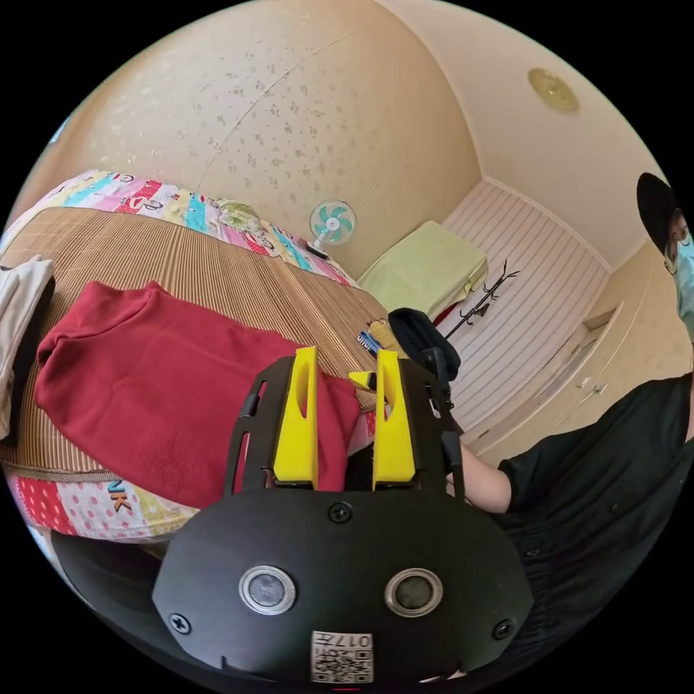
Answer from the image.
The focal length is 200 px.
Compute the depth of the point at column 305, row 246 in camera coordinates. A rough figure will do. ~5ft
Estimate, in the real 3D scene, the distance from the point at column 450, row 207 to the point at column 531, row 345. A rough figure will do. ~8ft
Guess how far the point at column 383, row 189 is from the lens. A rough figure will do. ~6ft
If I'm looking through this camera, how far away is the point at column 296, row 283? A rough figure will do. ~3ft
Taking 20ft as the threshold, is the point at column 426, row 272 beyond it from the camera? No
What's the distance to the point at column 497, row 361 from the camera position? A rough figure will do. ~8ft
